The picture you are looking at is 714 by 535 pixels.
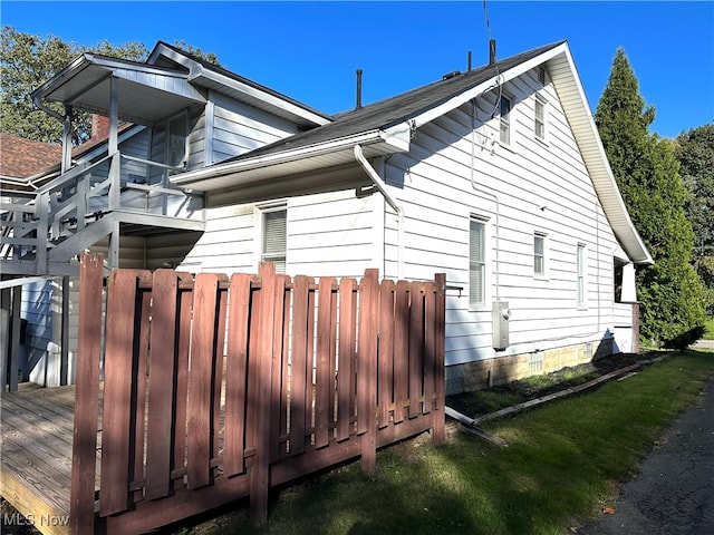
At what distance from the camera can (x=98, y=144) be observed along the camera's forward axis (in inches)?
455

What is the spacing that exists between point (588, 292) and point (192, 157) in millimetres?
9681

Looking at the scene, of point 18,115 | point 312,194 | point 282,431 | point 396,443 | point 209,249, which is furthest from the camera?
point 18,115

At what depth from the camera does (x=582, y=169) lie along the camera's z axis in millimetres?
12117

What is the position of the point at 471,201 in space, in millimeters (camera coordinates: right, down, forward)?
(1864, -1082, 7738)

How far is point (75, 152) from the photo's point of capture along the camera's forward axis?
13.6m

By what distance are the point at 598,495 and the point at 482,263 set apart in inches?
176

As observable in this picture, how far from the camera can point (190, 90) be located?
8117mm

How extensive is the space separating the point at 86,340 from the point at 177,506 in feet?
3.69

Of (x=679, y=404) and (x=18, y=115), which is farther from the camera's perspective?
(x=18, y=115)

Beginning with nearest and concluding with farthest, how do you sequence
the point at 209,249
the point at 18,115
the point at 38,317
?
1. the point at 209,249
2. the point at 38,317
3. the point at 18,115

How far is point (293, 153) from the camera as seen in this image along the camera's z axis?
5.95 meters

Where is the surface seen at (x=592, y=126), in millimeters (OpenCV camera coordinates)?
(5577, -3336, 11219)

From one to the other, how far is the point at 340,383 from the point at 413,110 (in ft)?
12.9

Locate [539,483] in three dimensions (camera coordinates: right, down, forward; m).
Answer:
(1.59, 1.89, 4.15)

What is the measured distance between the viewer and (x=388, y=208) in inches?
236

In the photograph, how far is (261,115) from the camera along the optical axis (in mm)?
9102

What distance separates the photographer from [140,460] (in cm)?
254

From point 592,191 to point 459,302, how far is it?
7451 mm

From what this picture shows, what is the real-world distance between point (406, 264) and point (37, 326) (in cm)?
879

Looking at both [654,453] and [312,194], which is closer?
[654,453]

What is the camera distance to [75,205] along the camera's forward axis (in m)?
7.25

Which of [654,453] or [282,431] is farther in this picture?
[654,453]
